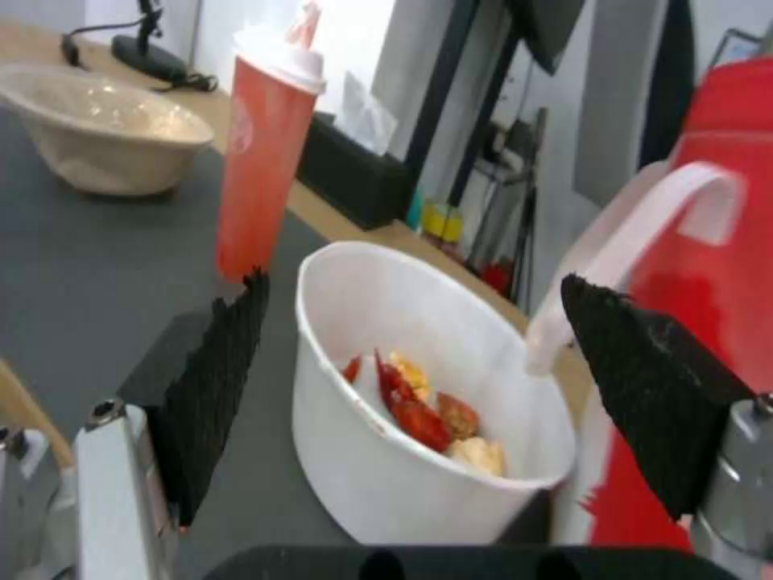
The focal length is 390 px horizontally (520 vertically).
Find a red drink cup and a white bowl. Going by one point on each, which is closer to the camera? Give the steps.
Red drink cup: at (278, 79), depth: about 33.7 cm
White bowl: at (111, 138), depth: about 38.4 cm
Compare the depths: 33.7 < 38.4
Closer: red drink cup
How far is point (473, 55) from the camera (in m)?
1.14
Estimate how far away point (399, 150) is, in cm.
103.6
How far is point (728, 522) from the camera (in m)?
0.07
